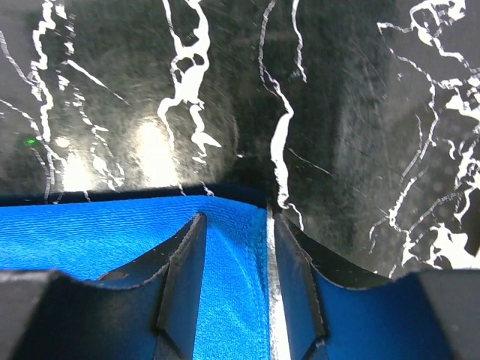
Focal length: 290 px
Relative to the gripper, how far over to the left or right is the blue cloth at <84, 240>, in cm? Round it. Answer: 9 cm to the left
